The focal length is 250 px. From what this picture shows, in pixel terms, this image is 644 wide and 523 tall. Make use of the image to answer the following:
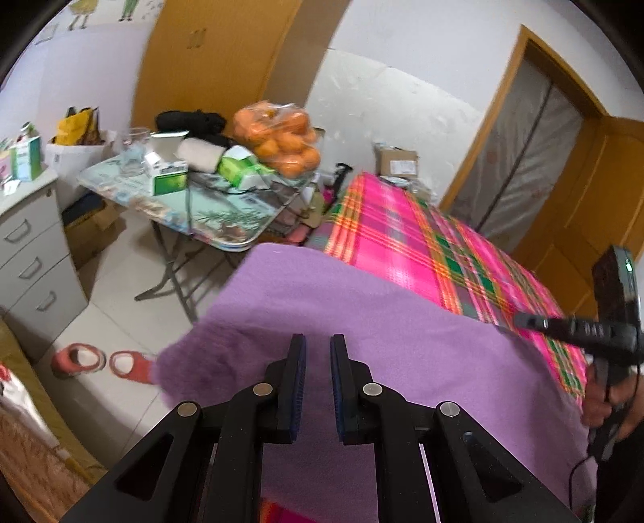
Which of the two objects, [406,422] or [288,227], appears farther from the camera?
[288,227]

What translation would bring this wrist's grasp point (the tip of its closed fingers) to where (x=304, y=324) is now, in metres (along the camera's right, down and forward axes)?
(-0.009, -0.007, 0.017)

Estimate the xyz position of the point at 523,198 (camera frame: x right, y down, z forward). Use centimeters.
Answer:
(150.2, -58.1, 131.4)

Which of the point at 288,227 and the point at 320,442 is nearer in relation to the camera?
the point at 320,442

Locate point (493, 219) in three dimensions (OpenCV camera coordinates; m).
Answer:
(1.284, -0.429, 1.482)

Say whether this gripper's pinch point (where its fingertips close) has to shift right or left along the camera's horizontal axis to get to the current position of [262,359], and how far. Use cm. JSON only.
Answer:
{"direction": "left", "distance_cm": 2.9}

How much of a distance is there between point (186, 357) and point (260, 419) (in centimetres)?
5.9

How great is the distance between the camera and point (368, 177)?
1.883 ft

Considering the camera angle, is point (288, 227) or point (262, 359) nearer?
point (262, 359)

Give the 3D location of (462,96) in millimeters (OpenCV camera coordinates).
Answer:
(772, -983, 918)

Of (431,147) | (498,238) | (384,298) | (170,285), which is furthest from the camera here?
(498,238)

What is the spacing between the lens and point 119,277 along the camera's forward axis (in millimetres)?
859

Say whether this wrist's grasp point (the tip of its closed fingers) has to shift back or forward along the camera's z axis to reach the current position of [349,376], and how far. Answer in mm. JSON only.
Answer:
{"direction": "back", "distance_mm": 43}

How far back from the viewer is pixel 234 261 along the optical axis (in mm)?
1146

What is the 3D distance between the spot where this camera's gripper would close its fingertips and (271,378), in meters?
0.05

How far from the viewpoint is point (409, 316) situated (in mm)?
176

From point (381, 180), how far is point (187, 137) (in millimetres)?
553

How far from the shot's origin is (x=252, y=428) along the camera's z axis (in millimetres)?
58

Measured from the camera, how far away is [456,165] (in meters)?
1.16

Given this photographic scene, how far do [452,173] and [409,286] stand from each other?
1293mm

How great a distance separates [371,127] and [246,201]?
1030 millimetres

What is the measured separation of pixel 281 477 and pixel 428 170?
1.47m

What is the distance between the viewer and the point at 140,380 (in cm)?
60.3

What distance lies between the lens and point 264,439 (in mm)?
62

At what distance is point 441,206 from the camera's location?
1314 mm

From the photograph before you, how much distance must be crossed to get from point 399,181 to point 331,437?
123.1cm

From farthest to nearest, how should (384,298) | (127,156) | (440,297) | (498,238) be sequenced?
(498,238)
(127,156)
(440,297)
(384,298)
